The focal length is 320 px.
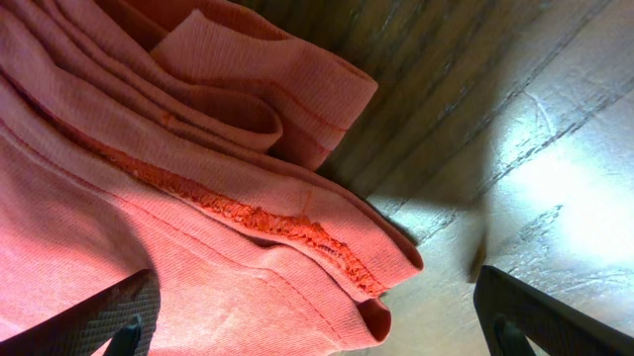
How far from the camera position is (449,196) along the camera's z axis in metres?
0.083

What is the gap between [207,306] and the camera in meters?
0.103

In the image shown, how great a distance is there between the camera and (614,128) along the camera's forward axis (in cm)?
6.9

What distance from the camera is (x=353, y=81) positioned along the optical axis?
6.2 centimetres

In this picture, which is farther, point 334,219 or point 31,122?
point 334,219

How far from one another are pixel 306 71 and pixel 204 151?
0.025 m

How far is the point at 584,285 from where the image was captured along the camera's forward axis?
95 mm

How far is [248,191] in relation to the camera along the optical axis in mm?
71

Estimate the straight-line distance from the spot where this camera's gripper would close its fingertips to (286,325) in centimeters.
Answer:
2.1

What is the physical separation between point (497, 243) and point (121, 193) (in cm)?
9.8

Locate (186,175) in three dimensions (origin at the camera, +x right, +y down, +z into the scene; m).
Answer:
(-0.026, 0.000, 0.066)

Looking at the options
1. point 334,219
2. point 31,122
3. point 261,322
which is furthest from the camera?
point 261,322

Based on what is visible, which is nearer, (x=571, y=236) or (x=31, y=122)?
(x=31, y=122)

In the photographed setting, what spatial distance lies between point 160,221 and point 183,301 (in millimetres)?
36

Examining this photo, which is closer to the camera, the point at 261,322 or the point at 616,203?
the point at 616,203

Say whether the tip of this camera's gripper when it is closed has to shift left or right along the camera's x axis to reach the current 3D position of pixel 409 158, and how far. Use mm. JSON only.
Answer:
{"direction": "right", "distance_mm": 24}

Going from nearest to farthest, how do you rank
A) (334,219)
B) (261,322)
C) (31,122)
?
(31,122) → (334,219) → (261,322)

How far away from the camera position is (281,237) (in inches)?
3.25

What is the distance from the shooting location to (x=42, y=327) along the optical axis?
0.204 feet

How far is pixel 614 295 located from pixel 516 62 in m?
0.082

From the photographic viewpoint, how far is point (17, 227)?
3.30 inches

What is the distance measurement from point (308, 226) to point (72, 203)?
0.058 meters

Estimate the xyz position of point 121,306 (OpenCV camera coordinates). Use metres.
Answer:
(-0.047, 0.032, 0.078)

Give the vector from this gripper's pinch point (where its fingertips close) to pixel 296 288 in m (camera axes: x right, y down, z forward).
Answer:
(-0.005, -0.001, 0.002)

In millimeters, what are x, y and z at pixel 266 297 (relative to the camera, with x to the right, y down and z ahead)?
(-15, 38, 100)
